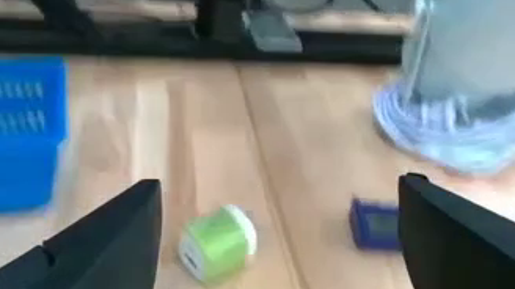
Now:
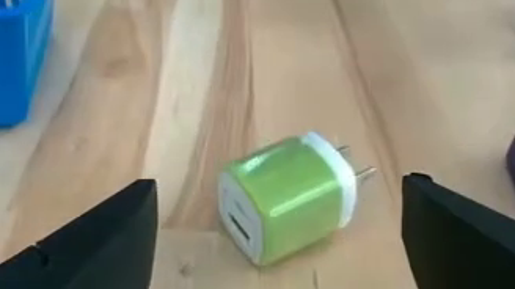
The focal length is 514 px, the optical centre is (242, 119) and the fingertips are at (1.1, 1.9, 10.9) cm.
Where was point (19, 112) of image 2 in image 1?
[45, 197]
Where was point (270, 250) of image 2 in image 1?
[210, 274]
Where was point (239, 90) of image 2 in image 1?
[186, 178]
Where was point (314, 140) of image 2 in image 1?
[231, 208]
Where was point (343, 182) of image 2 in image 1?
[247, 233]
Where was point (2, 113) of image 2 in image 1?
[33, 198]
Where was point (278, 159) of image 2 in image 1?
[212, 220]
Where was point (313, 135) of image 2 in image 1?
[231, 205]
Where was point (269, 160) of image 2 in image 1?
[206, 221]
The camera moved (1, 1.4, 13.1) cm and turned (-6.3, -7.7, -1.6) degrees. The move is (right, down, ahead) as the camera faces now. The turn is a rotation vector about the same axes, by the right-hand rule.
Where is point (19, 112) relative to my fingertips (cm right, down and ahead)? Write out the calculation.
In image 1: (45, 197)
Lens distortion: small
Without the rotation = (45, 197) rotated by (6.3, 7.7, 1.6) degrees = (121, 134)
Parallax in x = 121 - 19 = 102 px
Pixels from centre = 121 - 242 = -121 px
Depth = (focal length * move right - pixels from centre * move ahead) / parallax = (514 * 1 - (-121) * 13.1) / 102 = (514 - (-1585.1)) / 102 = 2099.1 / 102 = 20.6 cm
Right of the camera = (x - centre x) * depth / focal length = (19 - 242) * 20.6 / 514 = -8.9 cm
Down from the camera = (y - centre y) * depth / focal length = (112 - 119) * 20.6 / 514 = -0.3 cm
From the fingertips = (right, down, depth) - fingertips = (-8.9, -0.3, 20.6) - (1.1, 1.9, 10.9) = (-10.0, -2.2, 9.7) cm
Would the fingertips close on that exact spot? no
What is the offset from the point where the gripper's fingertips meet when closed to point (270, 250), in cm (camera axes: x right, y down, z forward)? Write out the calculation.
In image 1: (210, 274)
Lens distortion: small
Without the rotation = (210, 274) rotated by (6.3, 7.7, 1.6) degrees = (276, 214)
Parallax in y = 214 - 250 = -36 px
Pixels from centre = 214 - 119 = 95 px
Depth = (focal length * move down - pixels from centre * move ahead) / parallax = (514 * 1.4 - 95 * 13.1) / (-36) = (719.6 - 1244.5) / (-36) = -524.9 / (-36) = 14.6 cm
Right of the camera = (x - centre x) * depth / focal length = (270 - 242) * 14.6 / 514 = 0.8 cm
Down from the camera = (y - centre y) * depth / focal length = (250 - 119) * 14.6 / 514 = 3.7 cm
From the fingertips = (right, down, depth) - fingertips = (0.8, 3.7, 14.6) - (1.1, 1.9, 10.9) = (-0.3, 1.8, 3.7) cm
Would the fingertips close on that exact spot? no
